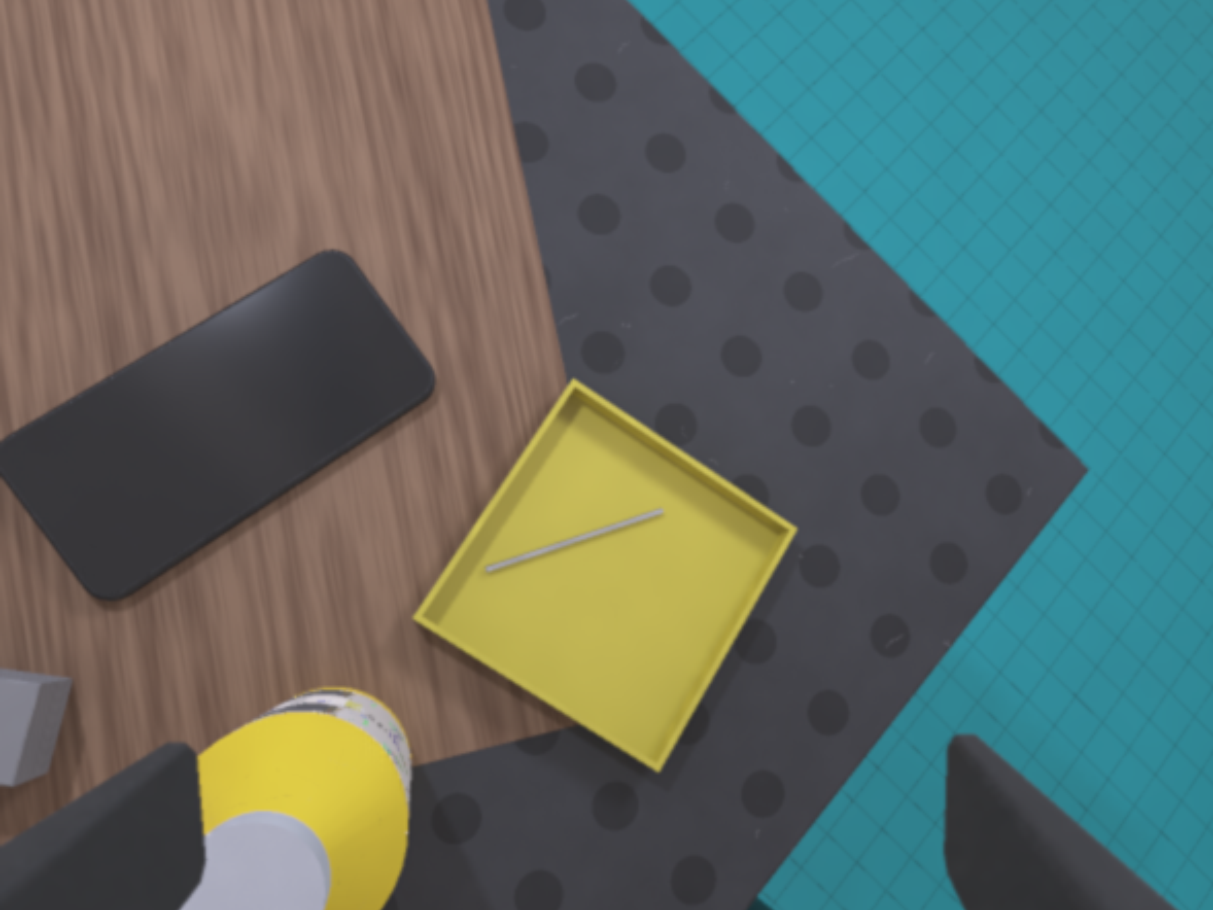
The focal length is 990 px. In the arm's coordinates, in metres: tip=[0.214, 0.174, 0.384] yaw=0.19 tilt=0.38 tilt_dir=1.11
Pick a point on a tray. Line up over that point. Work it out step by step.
Tray: pixel (612, 593)
Where the gripper would land: (460, 672)
Gap right in the image ≈ 0.062 m
Gap up in the image ≈ 0.032 m
Image right, in the arm's axes = (cos(yaw), sin(yaw)) = (cos(0.19), sin(0.19)) = (0.982, 0.189)
Image up, in the arm's axes = (-sin(yaw), cos(yaw)) = (-0.189, 0.982)
Move = gap right × image right + gap up × image up = 0.062 × (0.982, 0.189) + 0.032 × (-0.189, 0.982) = (0.055, 0.043) m
Target = tip + move = (0.214, 0.174) + (0.055, 0.043) = (0.269, 0.217) m
Distance to move = √(0.055² + 0.043²) = 0.070 m
Lined up before the move (within 0.02 m)? 0.070 ≥ 0.02, so no
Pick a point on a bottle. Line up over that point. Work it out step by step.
Bottle: pixel (283, 857)
Where the gripper would land: (460, 672)
Gap right in the image ≈ -0.042 m
Gap up in the image ≈ -0.027 m
Image right, in the arm's axes = (cos(yaw), sin(yaw)) = (cos(0.19), sin(0.19)) = (0.982, 0.189)
Image up, in the arm's axes = (-sin(yaw), cos(yaw)) = (-0.189, 0.982)
Move = gap right × image right + gap up × image up = -0.042 × (0.982, 0.189) + (-0.027) × (-0.189, 0.982) = (-0.036, -0.034) m
Target = tip + move = (0.214, 0.174) + (-0.036, -0.034) = (0.178, 0.140) m
Distance to move = √((-0.036)² + (-0.034)²) = 0.050 m
Lined up before the move (within 0.02 m)? 0.050 ≥ 0.02, so no
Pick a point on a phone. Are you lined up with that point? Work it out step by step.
Phone: pixel (215, 425)
Where the gripper would land: (460, 672)
Gap right in the image ≈ -0.096 m
Gap up in the image ≈ 0.096 m
Image right, in the arm's axes = (cos(yaw), sin(yaw)) = (cos(0.19), sin(0.19)) = (0.982, 0.189)
Image up, in the arm's axes = (-sin(yaw), cos(yaw)) = (-0.189, 0.982)
Move = gap right × image right + gap up × image up = -0.096 × (0.982, 0.189) + 0.096 × (-0.189, 0.982) = (-0.112, 0.076) m
Target = tip + move = (0.214, 0.174) + (-0.112, 0.076) = (0.102, 0.250) m
Distance to move = √((-0.112)² + 0.076²) = 0.135 m
Lined up (within 0.02 m)? 0.135 ≥ 0.02, so no
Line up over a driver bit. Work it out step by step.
Driver bit: pixel (571, 540)
Where the gripper would land: (460, 672)
Gap right in the image ≈ 0.044 m
Gap up in the image ≈ 0.054 m
Image right, in the arm's axes = (cos(yaw), sin(yaw)) = (cos(0.19), sin(0.19)) = (0.982, 0.189)
Image up, in the arm's axes = (-sin(yaw), cos(yaw)) = (-0.189, 0.982)
Move = gap right × image right + gap up × image up = 0.044 × (0.982, 0.189) + 0.054 × (-0.189, 0.982) = (0.033, 0.061) m
Target = tip + move = (0.214, 0.174) + (0.033, 0.061) = (0.247, 0.235) m
Distance to move = √(0.033² + 0.061²) = 0.069 m
Lined up before the move (within 0.02 m)? 0.069 ≥ 0.02, so no
